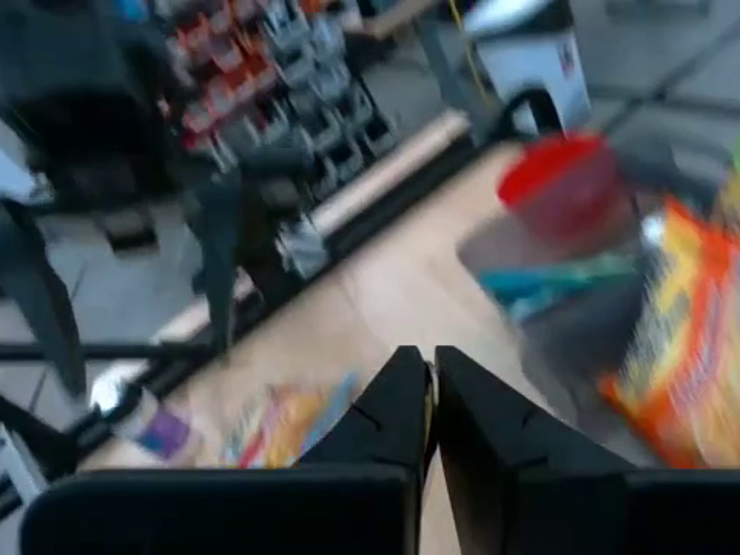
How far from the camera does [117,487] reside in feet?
0.113

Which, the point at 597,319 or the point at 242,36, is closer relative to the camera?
the point at 597,319

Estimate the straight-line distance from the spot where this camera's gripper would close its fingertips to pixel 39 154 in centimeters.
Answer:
19.3

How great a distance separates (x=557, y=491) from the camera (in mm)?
47

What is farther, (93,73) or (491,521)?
(93,73)

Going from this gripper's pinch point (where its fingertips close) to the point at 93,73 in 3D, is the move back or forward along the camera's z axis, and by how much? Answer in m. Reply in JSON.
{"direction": "forward", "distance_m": 0.074}

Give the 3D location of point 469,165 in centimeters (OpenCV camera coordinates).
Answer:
(13.8, -15.4, 68.8)

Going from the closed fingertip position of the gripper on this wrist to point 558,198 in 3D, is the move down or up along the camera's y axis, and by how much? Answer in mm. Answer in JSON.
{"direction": "up", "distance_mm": 91}

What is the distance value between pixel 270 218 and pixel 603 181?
12.94 inches

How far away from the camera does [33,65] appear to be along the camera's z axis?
0.179 meters

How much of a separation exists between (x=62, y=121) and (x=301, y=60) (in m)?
2.116

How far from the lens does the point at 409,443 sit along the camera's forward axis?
0.063 m

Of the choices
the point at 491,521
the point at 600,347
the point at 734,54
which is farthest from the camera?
the point at 734,54

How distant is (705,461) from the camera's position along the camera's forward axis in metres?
0.258

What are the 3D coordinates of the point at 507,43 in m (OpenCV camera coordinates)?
(0.554, -0.936, 1.985)

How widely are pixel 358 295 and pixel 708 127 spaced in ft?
5.863

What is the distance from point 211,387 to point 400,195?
0.358 m

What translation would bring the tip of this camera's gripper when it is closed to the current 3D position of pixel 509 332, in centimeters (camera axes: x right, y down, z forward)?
(11.2, 2.9, 33.4)

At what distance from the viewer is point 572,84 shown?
2.132 metres

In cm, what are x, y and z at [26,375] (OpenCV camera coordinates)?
(-229.9, 65.7, 334.0)

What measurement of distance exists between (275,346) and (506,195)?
1.077ft

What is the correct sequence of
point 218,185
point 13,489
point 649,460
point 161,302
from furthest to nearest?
point 161,302
point 13,489
point 649,460
point 218,185

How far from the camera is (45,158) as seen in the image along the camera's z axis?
0.688 ft

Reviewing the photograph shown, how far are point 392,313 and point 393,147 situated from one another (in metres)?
1.966

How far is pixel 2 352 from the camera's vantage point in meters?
0.574

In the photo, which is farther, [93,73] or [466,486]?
[93,73]

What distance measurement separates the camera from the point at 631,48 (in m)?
2.464
